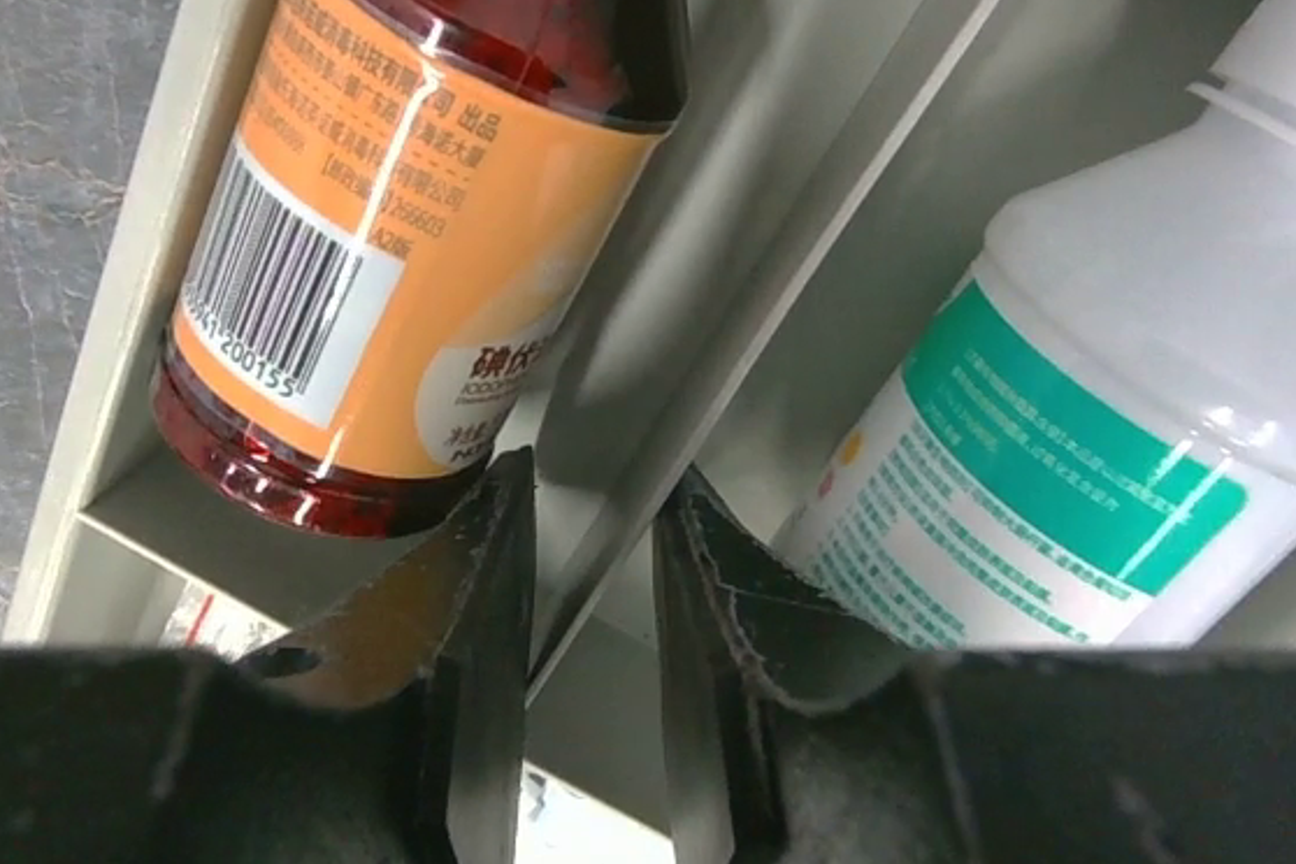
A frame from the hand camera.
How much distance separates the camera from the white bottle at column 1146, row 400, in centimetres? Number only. 9.3
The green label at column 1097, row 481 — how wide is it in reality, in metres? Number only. 0.014
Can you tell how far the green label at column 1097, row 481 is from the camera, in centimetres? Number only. 9.5
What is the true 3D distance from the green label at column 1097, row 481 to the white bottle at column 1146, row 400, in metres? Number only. 0.009
